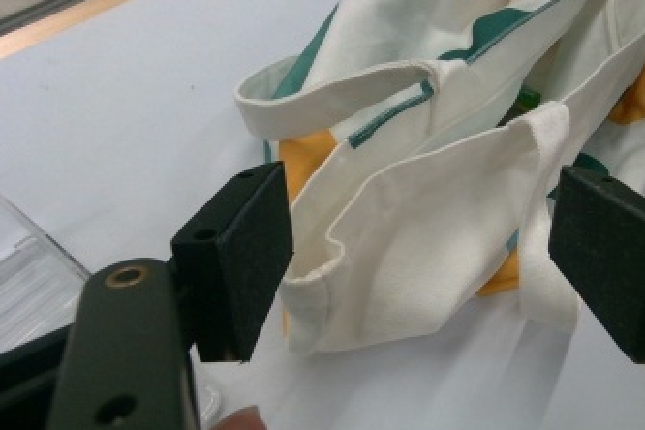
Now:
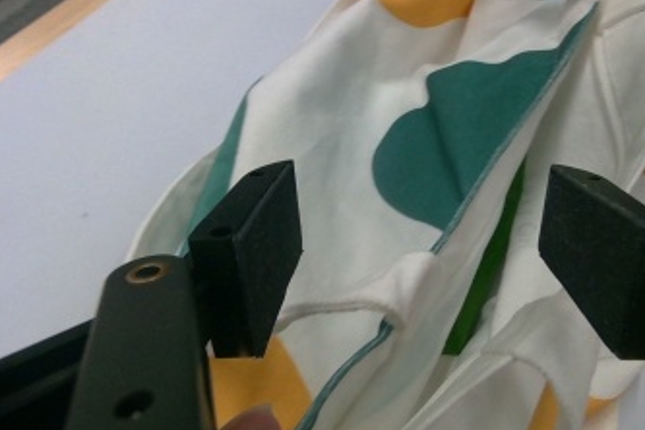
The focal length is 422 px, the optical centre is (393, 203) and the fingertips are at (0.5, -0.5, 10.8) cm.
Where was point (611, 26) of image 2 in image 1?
out of view
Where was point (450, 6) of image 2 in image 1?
out of view
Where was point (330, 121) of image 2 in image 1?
[395, 34]
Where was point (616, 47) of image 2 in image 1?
[626, 0]
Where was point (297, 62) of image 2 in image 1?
out of view
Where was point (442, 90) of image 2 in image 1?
[485, 32]
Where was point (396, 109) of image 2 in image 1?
[445, 47]
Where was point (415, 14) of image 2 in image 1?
out of view
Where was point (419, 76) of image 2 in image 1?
[467, 30]
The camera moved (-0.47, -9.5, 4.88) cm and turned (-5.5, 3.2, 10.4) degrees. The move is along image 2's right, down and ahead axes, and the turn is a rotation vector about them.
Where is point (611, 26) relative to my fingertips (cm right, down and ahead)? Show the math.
In image 1: out of view, so can't triangulate
Depth ≈ 20.1 cm
Right of the camera ≈ 10.5 cm
Down from the camera ≈ -8.6 cm
From the fingertips = (right, down, depth) − fingertips = (10.5, -8.6, 20.1) − (0.5, -0.5, 10.8) = (10.0, -8.1, 9.3) cm
Would closing now pinch that exact spot? no
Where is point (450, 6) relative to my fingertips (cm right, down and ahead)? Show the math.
In image 1: out of view, so can't triangulate
Depth ≈ 27.0 cm
Right of the camera = (x − centre x) × depth ÷ focal length = (450 − 393) × 27.0 ÷ 422 = 3.6 cm
Down from the camera = (y − centre y) × depth ÷ focal length = (6 − 203) × 27.0 ÷ 422 = -12.6 cm
From the fingertips = (right, down, depth) − fingertips = (3.6, -12.6, 27.0) − (0.5, -0.5, 10.8) = (3.1, -12.1, 16.2) cm
Would closing now pinch that exact spot? no
